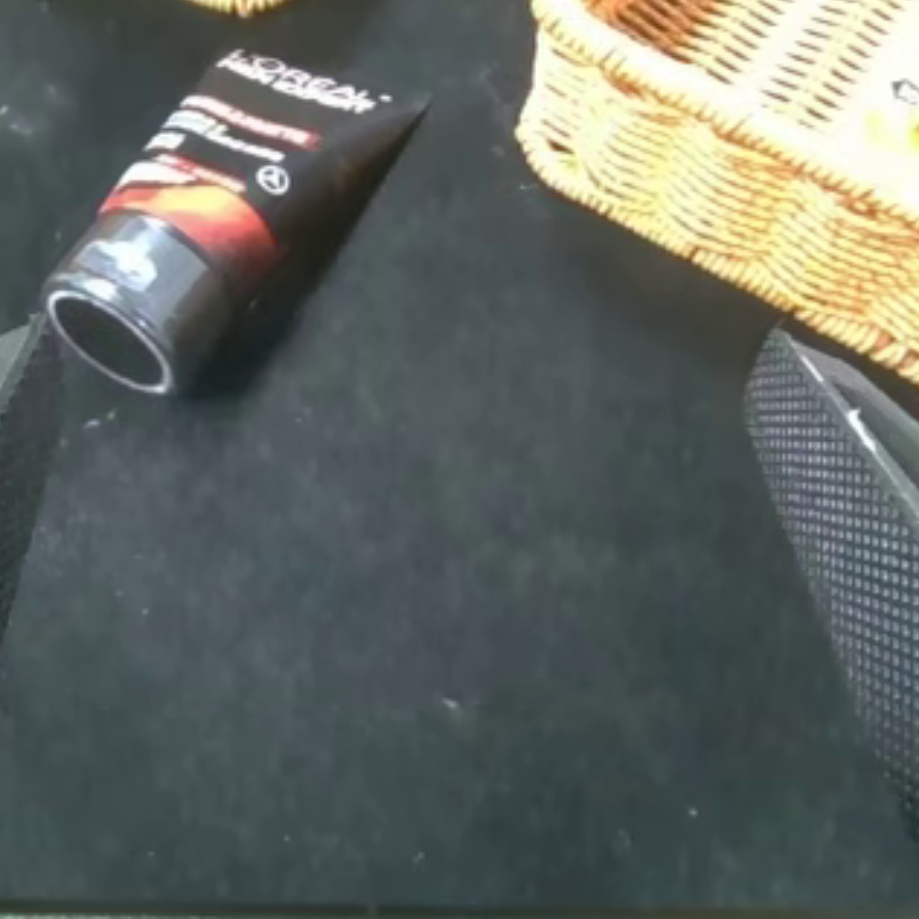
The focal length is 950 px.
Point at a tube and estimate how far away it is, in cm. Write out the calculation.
Location: (271, 143)
Edge pixels: (146, 149), (290, 257)
Size in pixels = √((290 − 146)² + (257 − 149)²) = 180 px
True size ≈ 5.3 cm
Depth = focal length × true size ÷ size in pixels = 950 × 5.3 ÷ 180 = 28.0 cm
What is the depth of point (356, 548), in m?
0.263
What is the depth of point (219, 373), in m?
0.286
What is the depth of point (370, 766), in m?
0.243
